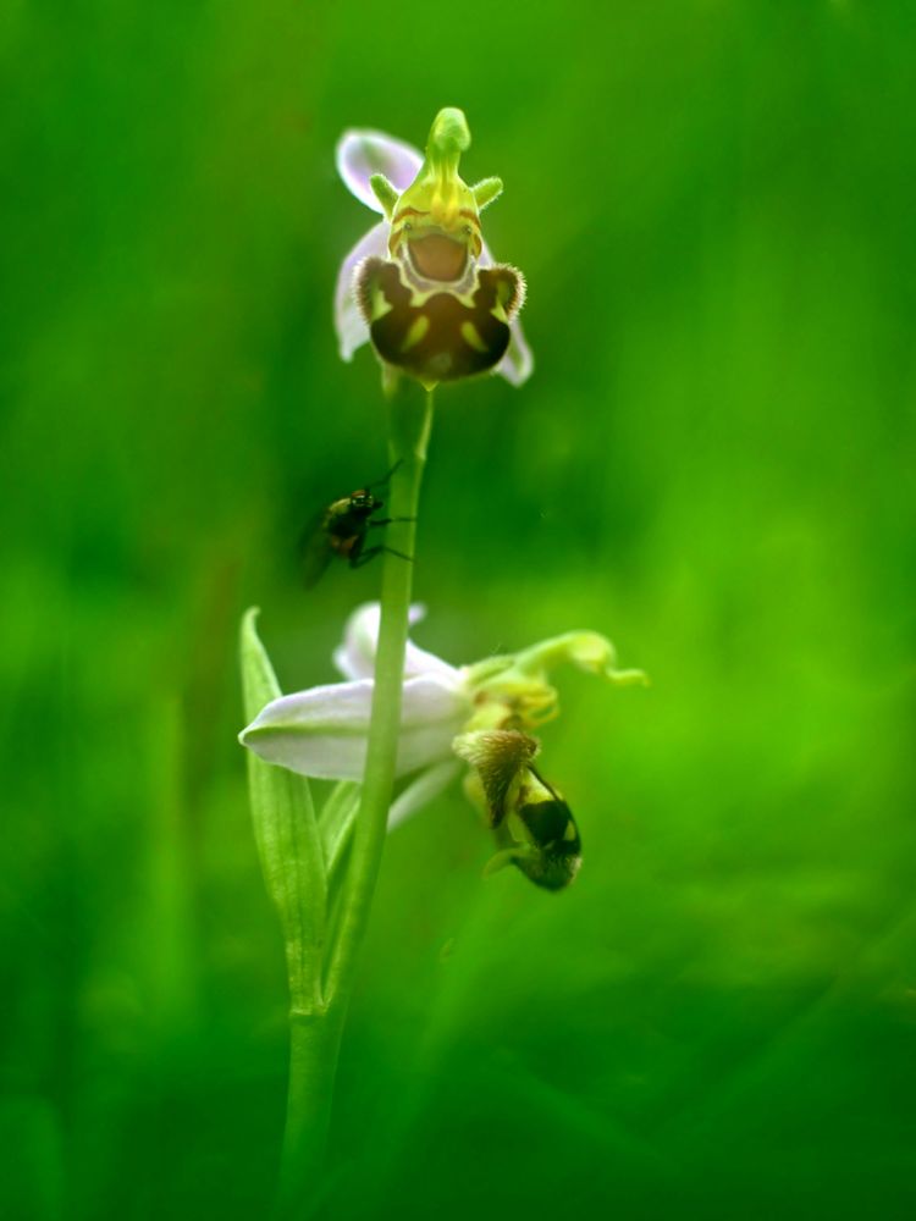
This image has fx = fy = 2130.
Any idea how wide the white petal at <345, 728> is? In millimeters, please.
Around 5 millimeters.

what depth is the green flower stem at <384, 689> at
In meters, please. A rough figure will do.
Around 0.11 meters.

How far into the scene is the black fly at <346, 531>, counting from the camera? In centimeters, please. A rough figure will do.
Around 13 centimeters.

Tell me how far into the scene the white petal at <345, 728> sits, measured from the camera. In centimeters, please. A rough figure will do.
Around 12 centimeters.

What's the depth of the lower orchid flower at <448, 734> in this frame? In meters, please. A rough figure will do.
Around 0.12 meters.

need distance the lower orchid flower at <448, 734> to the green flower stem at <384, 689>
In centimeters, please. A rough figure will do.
Around 1 centimeter.

